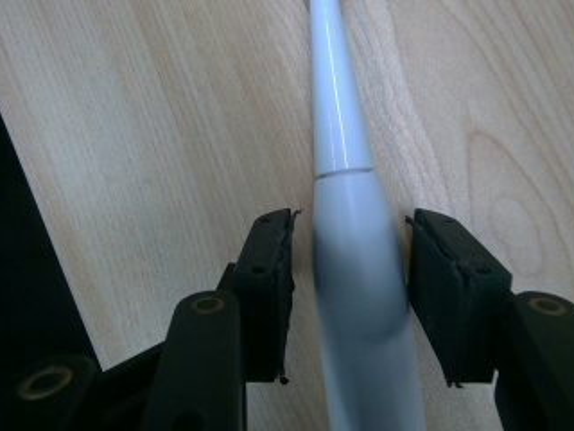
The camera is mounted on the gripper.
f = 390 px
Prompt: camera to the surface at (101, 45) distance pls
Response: 12.5 cm

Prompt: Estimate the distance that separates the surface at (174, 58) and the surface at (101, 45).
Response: 2.4 cm

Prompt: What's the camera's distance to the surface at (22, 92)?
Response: 12.9 cm

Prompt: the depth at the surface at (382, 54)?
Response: 11.2 cm

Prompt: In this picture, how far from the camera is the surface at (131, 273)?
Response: 12.4 cm

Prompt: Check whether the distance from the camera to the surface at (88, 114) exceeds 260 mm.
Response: no

